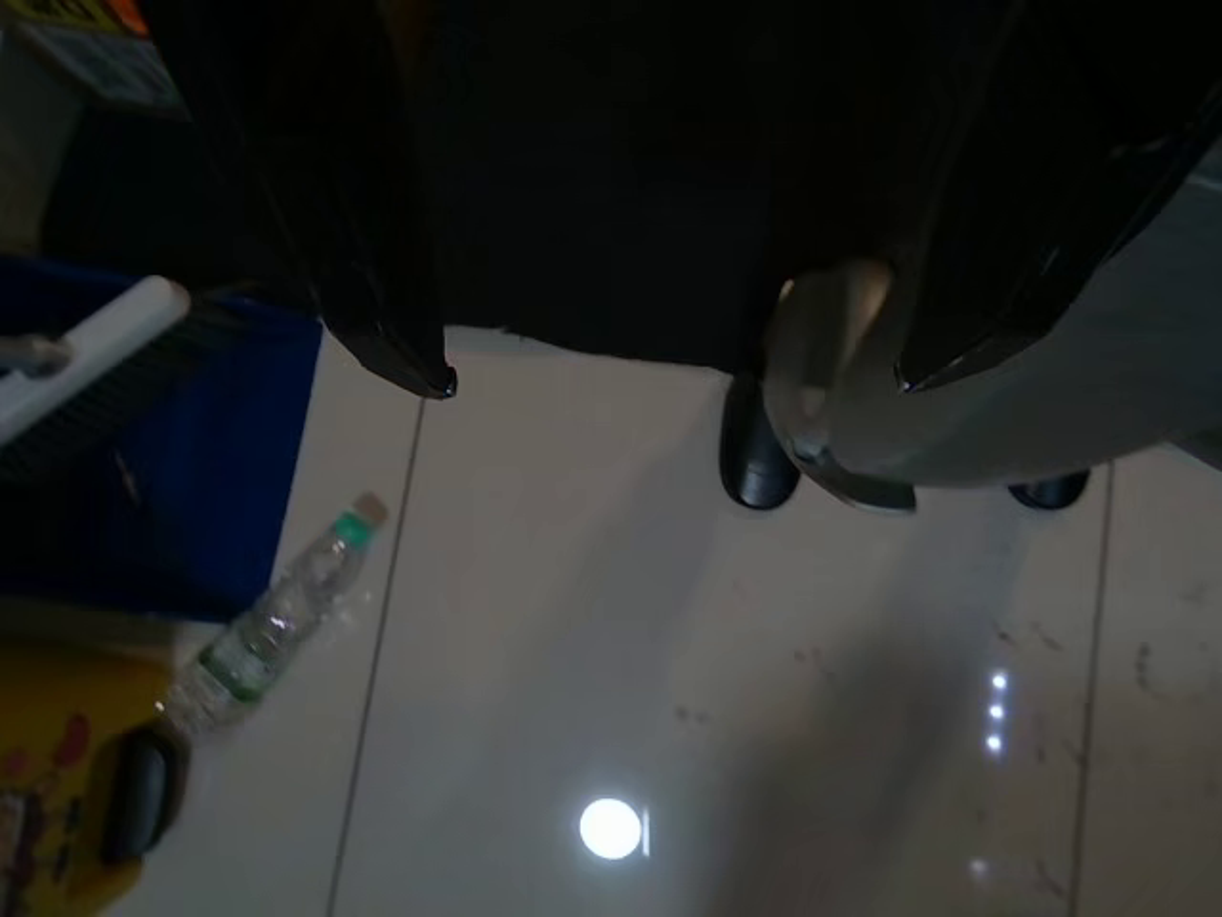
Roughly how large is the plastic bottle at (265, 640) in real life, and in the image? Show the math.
Real size ≈ 21.3 cm
Opposite edges: (177, 729), (377, 529)
Size in pixels = √((377 - 177)² + (729 - 529)²) = 283 px
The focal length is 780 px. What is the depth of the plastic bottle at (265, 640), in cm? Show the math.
Depth = focal length × real size / size in pixels = 780 × 21.3 / 283 = 58.7 cm
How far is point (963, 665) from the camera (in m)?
0.59
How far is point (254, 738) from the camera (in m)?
0.60
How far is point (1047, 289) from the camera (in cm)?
7.6
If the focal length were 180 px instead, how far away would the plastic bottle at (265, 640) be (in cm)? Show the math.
Depth = focal length × real size / size in pixels = 180 × 21.3 / 283 = 13.5 cm
